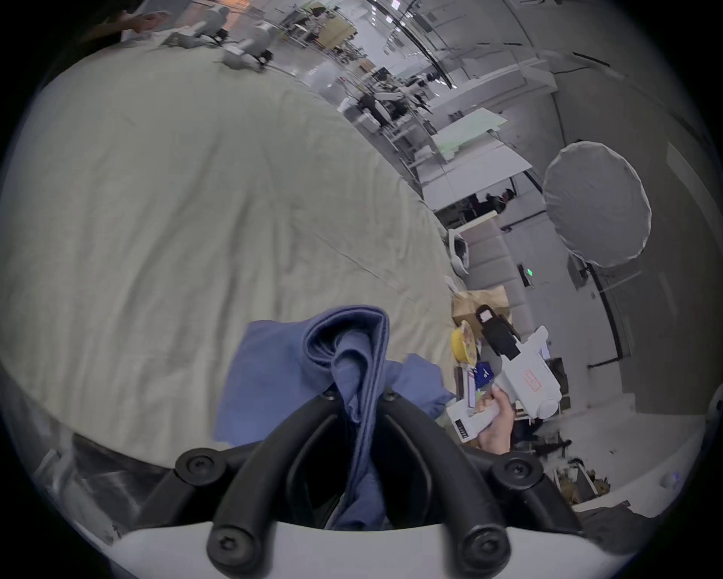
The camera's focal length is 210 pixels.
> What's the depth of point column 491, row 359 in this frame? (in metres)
0.932
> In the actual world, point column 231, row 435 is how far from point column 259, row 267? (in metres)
0.207
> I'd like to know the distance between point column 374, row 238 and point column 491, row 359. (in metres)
0.893
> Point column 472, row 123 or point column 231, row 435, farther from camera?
point column 472, row 123
